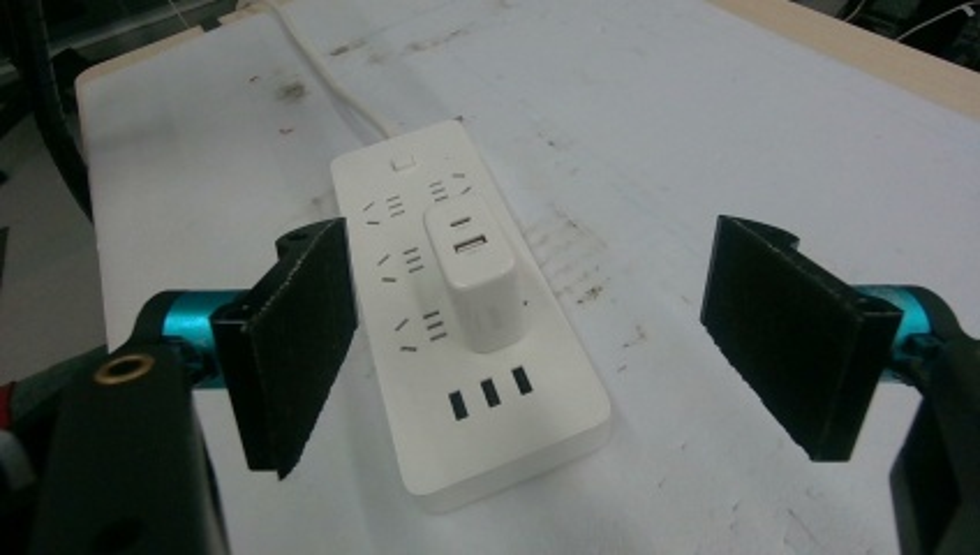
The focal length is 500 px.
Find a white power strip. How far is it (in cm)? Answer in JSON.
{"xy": [498, 412], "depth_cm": 20.1}
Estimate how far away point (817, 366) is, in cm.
8.0
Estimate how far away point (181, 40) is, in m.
0.520
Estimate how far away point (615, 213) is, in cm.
29.4
